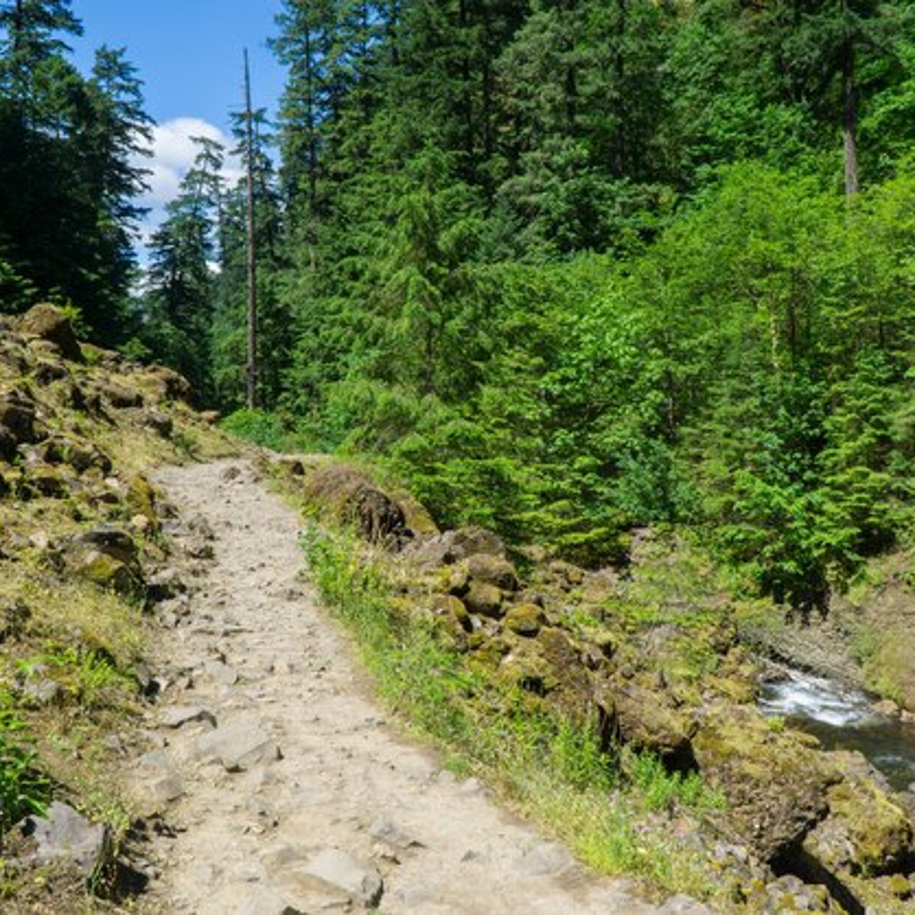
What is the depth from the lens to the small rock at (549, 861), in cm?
519.9
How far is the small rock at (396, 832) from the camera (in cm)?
538.3
